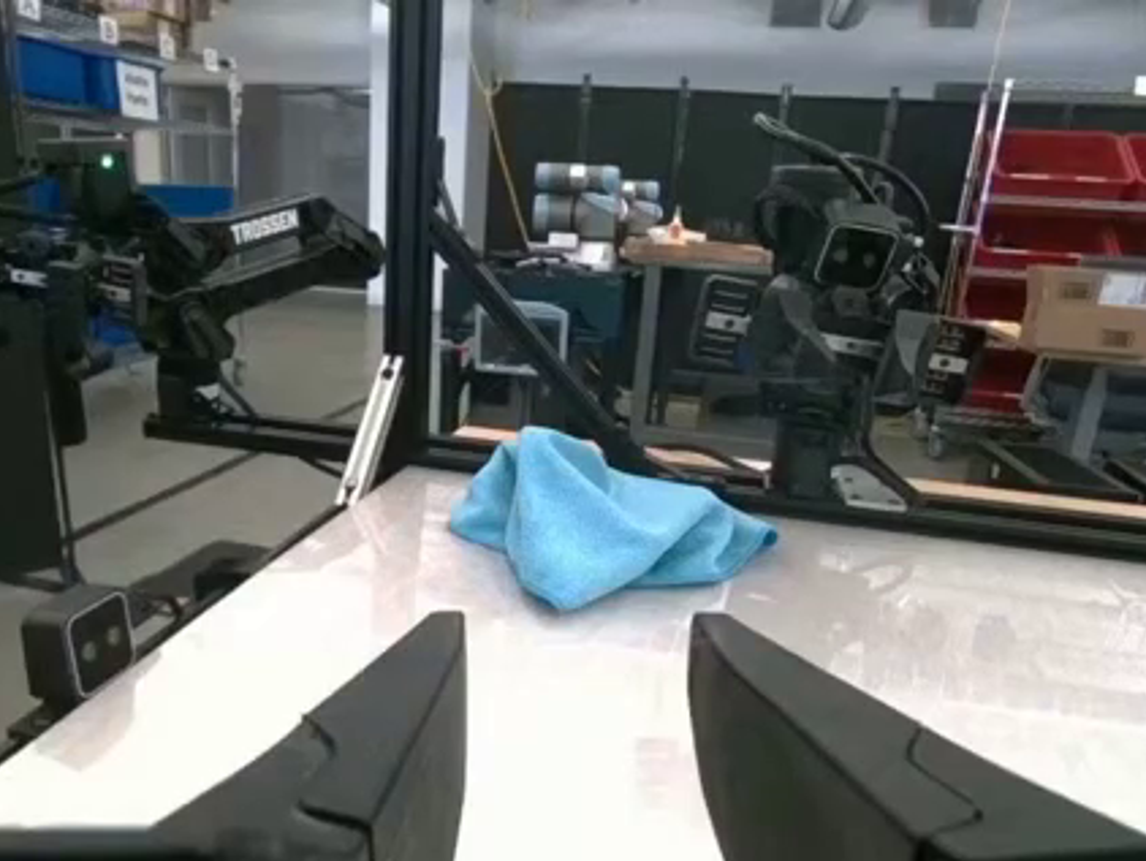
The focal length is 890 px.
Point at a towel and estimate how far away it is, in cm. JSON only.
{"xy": [598, 530], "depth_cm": 58.3}
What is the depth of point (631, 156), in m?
3.60
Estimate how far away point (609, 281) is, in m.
2.46
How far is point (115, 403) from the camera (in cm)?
415.0
